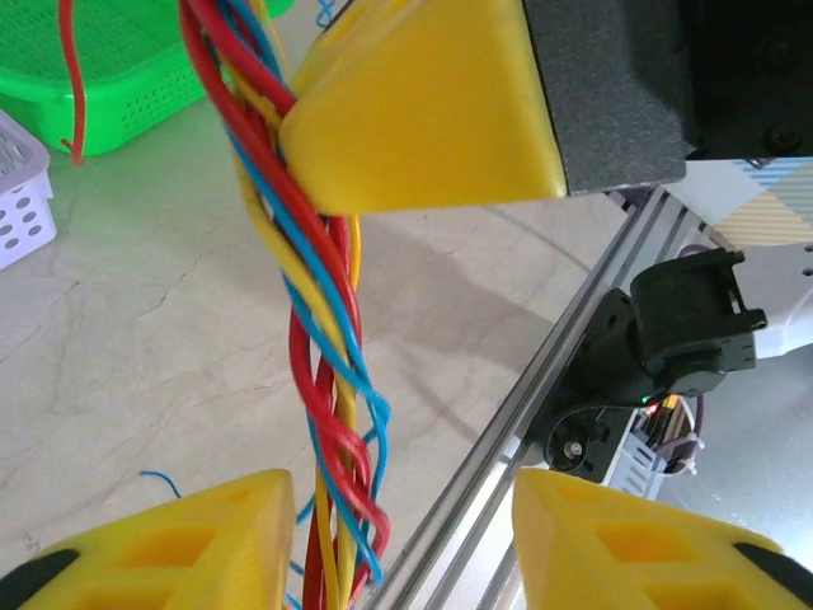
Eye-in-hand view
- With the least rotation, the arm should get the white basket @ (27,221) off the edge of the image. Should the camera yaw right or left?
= right
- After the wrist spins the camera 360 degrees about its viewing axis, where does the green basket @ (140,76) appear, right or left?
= left
